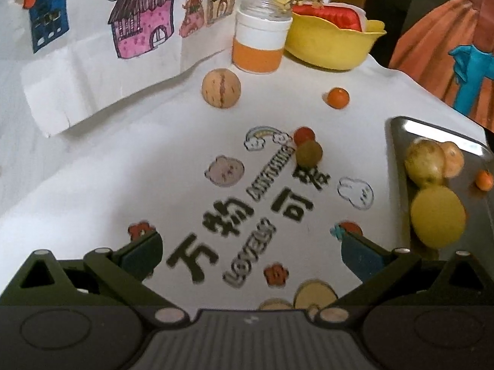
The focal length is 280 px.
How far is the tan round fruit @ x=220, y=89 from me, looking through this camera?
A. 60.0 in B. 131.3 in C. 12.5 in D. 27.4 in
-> C
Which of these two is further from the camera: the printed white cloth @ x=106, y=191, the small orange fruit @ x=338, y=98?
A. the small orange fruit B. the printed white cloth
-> A
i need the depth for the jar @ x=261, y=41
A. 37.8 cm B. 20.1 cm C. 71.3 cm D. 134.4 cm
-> A
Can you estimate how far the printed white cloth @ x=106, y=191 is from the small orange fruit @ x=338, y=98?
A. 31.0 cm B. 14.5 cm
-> A
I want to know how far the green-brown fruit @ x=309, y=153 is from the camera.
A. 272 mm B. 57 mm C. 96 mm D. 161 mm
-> A
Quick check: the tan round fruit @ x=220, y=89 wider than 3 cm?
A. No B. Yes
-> B
